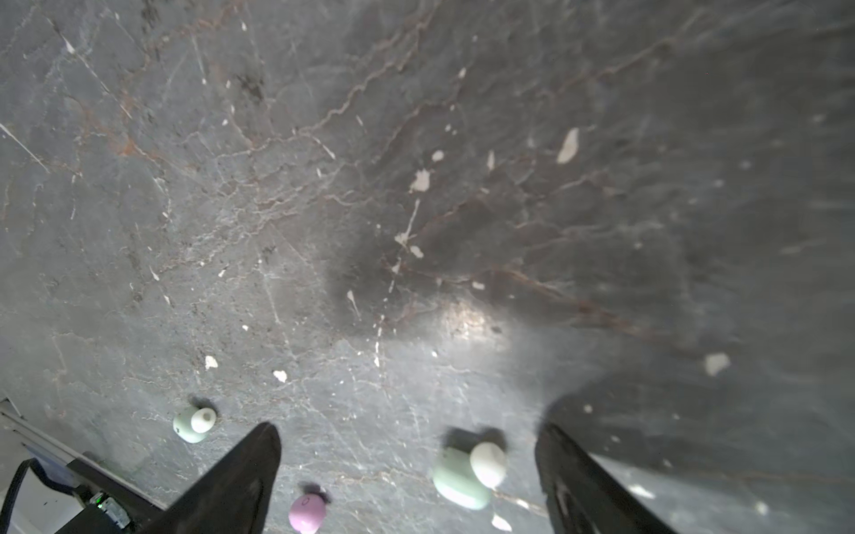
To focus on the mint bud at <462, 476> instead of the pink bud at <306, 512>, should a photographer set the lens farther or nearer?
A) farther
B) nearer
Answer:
B) nearer
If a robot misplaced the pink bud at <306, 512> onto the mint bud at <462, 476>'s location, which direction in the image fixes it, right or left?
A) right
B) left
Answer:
B) left
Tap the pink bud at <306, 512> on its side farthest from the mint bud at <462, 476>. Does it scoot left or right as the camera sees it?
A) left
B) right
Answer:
B) right
